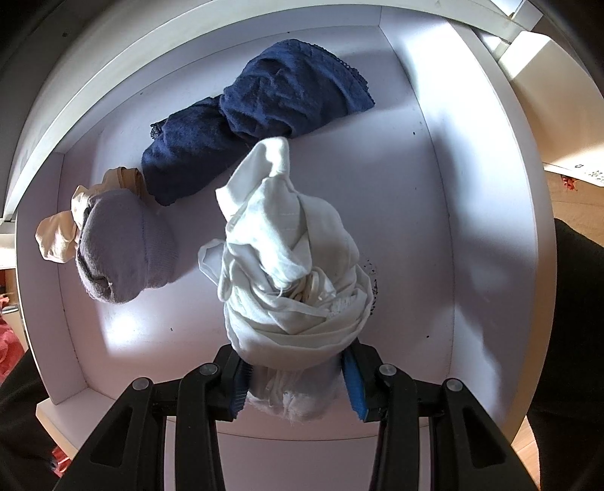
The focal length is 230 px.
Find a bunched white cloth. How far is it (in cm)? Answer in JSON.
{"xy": [295, 271], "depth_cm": 7.8}
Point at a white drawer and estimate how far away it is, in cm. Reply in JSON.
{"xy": [423, 211], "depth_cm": 15.3}
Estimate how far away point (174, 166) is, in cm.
13.6
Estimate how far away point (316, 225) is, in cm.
8.5
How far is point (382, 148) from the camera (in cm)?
15.4
